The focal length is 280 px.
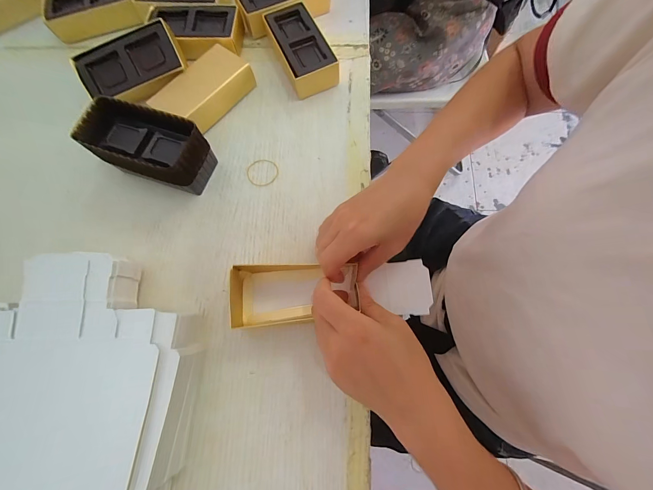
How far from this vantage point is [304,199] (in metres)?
0.31

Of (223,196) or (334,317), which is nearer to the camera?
(334,317)

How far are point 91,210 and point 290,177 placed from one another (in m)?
0.24

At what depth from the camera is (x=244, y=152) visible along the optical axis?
329mm

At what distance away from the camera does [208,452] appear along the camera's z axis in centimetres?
24.3

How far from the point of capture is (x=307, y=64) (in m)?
0.33

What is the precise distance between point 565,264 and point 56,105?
635mm

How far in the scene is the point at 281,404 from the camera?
0.831 ft

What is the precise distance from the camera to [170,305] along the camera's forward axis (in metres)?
0.28

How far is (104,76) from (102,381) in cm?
33.0

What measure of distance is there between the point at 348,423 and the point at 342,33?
1.495 ft

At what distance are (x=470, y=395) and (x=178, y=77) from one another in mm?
505

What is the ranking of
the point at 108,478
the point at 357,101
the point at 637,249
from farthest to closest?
the point at 357,101 > the point at 108,478 > the point at 637,249

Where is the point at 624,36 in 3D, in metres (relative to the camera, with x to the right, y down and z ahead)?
(0.198, -0.139, 0.188)

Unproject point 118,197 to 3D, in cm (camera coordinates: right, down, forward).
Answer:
(-23.9, -5.5, 32.4)

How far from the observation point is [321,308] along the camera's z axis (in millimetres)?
214

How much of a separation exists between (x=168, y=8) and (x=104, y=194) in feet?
0.83

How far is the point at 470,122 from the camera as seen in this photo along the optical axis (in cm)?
26.9

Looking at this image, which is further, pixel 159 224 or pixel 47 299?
pixel 159 224

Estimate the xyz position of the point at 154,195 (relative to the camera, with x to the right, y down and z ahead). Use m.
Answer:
(-0.193, -0.056, 0.317)

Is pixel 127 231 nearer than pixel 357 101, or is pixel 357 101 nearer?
pixel 127 231

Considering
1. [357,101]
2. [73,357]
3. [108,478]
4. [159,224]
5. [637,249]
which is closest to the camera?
[637,249]

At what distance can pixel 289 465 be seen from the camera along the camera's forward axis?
0.24 m
